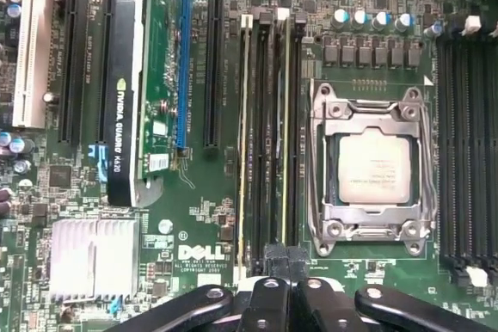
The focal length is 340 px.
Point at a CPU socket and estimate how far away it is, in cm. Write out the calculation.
Position in the image: (373, 168)
Endpoints: (371, 100), (371, 241)
Size in the image = 241 - 100 = 141 px
True size: about 8.4 cm
Distance from the camera = focal length * true size / size in the image = 340 * 8.4 / 141 = 20.3 cm
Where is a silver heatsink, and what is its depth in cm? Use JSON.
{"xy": [93, 255], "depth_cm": 18.3}
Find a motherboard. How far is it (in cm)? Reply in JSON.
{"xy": [205, 211], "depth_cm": 19.9}
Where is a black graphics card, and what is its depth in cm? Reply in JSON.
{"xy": [123, 91], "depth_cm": 13.2}
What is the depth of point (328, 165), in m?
0.201
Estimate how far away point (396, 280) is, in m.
0.203
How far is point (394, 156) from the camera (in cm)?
20.2
